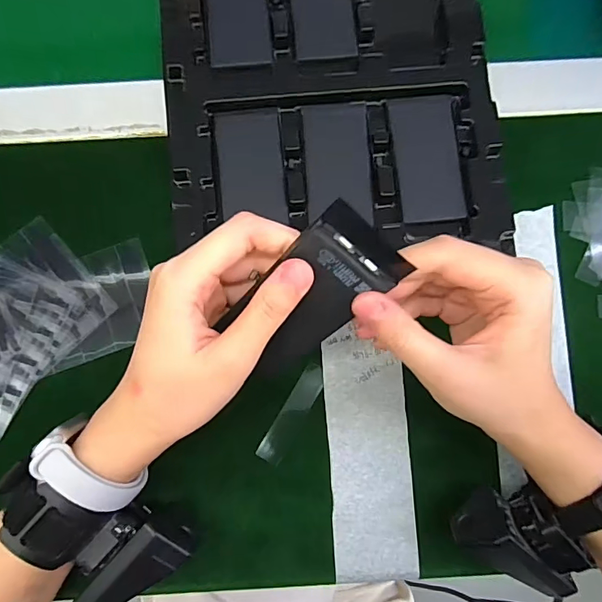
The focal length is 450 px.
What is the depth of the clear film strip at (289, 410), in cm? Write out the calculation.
Edges: (321, 366), (264, 461)
Real size ≈ 7.2 cm
Size in the image = √((321 - 264)² + (461 - 366)²) = 111 px
Distance from the camera = focal length · real size / size in the image = 450 · 7.2 / 111 = 29.2 cm
